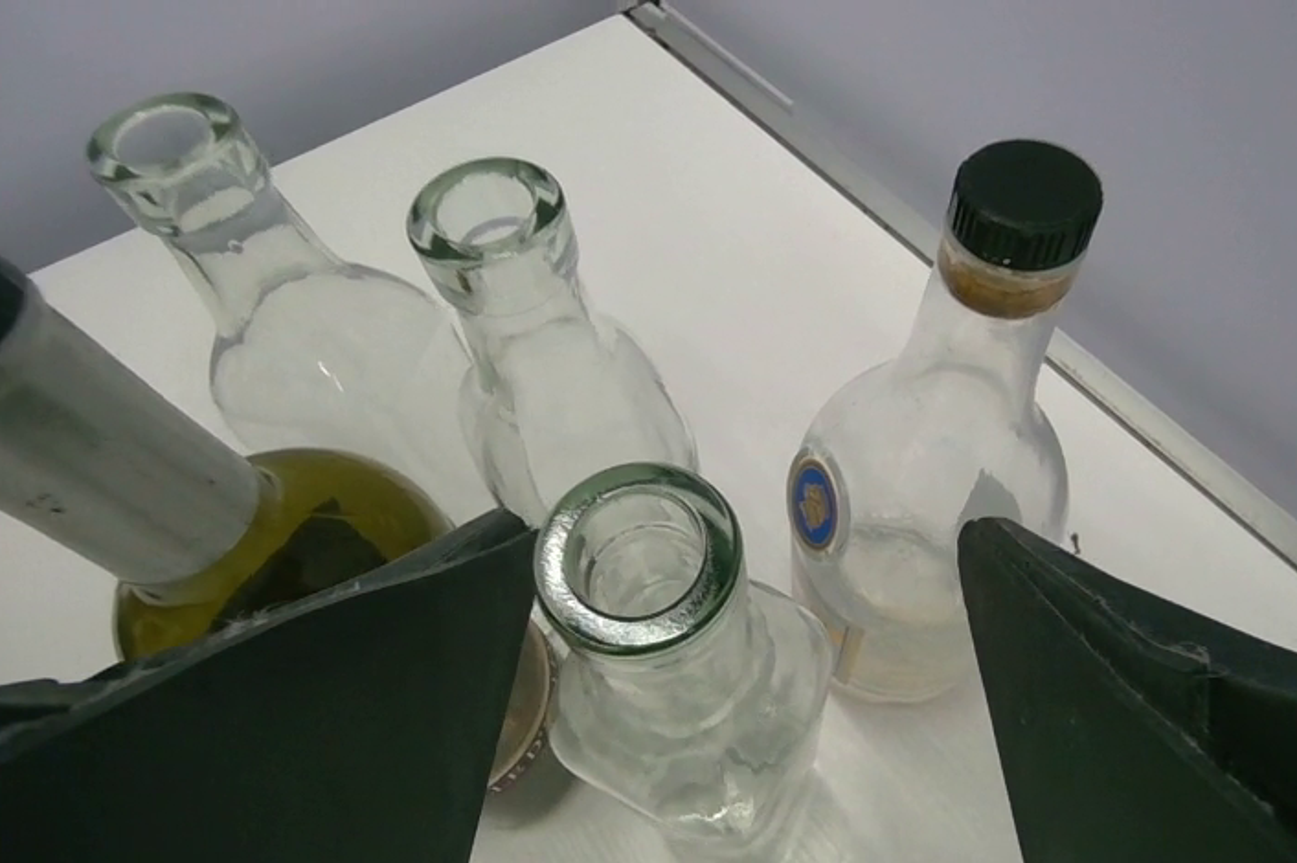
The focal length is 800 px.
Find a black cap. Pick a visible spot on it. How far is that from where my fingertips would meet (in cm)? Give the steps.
Where the fingertips would meet: at (746, 534), depth ~ 14.9 cm
Black cap: at (1022, 212), depth ~ 14.8 cm
Forward = object depth - fingertip depth = 14.8 - 14.9 = -0.1 cm
Right of the fingertips ~ 5.2 cm
Down from the fingertips ~ -6.0 cm
Total distance = sqrt(forward**2 + right**2 + down**2) = sqrt((-0.1)**2 + 5.2**2 + (-6.0)**2) = 7.9 cm
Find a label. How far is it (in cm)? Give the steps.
Position in the image: (812, 487)
Opposite edges: (814, 458), (814, 549)
Span in pixels = 549 - 458 = 91 px
True span ~ 2.8 cm
Depth = focal length * true span / span in pixels = 800 * 2.8 / 91 = 24.6 cm
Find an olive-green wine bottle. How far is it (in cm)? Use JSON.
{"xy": [223, 533], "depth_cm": 14.6}
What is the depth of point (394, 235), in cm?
50.1
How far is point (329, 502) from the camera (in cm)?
17.2
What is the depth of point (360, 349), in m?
0.210
